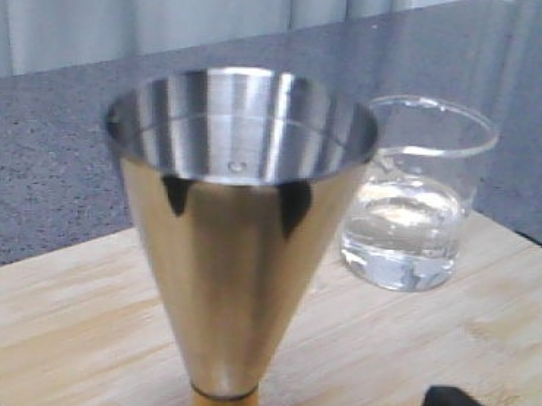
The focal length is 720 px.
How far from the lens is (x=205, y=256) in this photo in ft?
0.372

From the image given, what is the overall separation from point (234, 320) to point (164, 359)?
117mm

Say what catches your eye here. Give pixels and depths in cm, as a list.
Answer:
- jigger (234,343): 13.1 cm

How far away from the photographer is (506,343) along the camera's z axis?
0.259 meters

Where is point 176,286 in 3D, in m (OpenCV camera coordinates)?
(-0.016, 0.014, 0.122)

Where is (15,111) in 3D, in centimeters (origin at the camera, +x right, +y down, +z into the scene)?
(-16.0, -5.7, 44.3)

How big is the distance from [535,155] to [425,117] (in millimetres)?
187

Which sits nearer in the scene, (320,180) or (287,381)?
(320,180)

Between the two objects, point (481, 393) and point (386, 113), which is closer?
point (481, 393)

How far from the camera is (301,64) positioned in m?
0.558

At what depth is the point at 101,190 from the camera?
1.200ft

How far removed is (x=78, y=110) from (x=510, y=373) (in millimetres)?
312

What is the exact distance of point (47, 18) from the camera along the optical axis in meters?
0.494

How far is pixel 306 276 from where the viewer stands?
127mm

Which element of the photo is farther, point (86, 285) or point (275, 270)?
point (86, 285)

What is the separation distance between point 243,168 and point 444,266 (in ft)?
0.537

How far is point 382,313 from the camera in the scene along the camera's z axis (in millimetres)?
267

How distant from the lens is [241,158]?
0.138m
